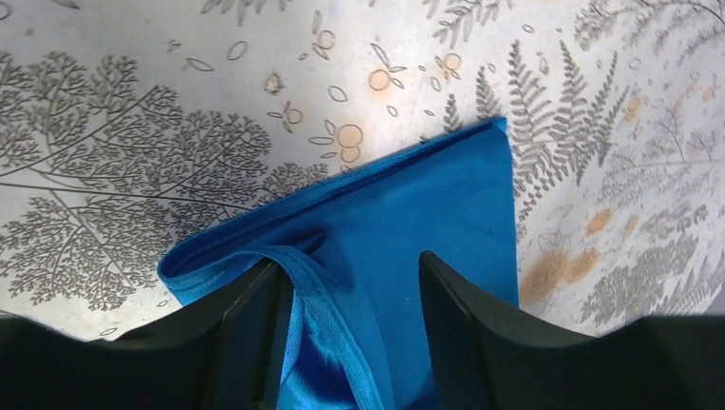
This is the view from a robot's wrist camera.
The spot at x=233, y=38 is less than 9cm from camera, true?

nope

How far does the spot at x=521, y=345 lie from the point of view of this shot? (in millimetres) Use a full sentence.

In this image, the depth of the spot at x=521, y=345 is roughly 54mm.

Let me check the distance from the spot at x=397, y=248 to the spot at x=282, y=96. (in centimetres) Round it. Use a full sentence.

The spot at x=397, y=248 and the spot at x=282, y=96 sit about 9cm from each other.

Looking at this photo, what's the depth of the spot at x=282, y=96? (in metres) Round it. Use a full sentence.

Along the camera's viewing axis, the spot at x=282, y=96 is 0.14m out.

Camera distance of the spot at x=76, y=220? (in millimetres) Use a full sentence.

Measured from the camera, the spot at x=76, y=220 is 130mm away.

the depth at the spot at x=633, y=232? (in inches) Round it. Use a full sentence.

Along the camera's viewing axis, the spot at x=633, y=232 is 12in out.

